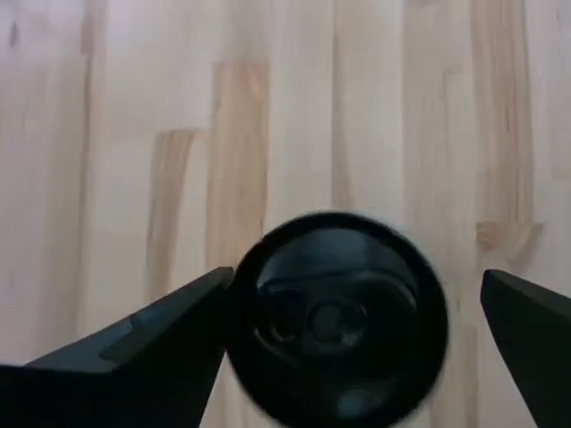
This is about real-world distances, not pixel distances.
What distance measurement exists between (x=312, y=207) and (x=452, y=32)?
14.8 centimetres

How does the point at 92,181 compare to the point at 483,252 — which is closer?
the point at 483,252

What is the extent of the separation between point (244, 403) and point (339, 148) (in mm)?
179

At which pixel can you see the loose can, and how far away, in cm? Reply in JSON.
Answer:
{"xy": [339, 321], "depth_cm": 8.9}

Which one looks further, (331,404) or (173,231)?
(173,231)

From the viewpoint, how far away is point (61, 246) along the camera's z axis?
0.978 ft

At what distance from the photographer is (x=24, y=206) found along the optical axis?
309 millimetres

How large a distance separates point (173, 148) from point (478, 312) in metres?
0.232

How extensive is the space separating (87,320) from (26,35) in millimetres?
230

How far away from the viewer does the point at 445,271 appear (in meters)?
0.230

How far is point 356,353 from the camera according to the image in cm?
8.8

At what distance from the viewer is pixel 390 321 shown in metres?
0.088

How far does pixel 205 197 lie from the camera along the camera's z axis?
0.274 meters

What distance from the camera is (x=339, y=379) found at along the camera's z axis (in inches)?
3.43

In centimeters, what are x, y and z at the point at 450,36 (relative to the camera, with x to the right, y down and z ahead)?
(10.8, -11.7, 24.3)

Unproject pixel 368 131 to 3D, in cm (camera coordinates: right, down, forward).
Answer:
(5.5, -5.5, 25.1)

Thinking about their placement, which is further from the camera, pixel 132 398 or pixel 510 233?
pixel 510 233

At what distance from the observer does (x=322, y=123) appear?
0.849 feet
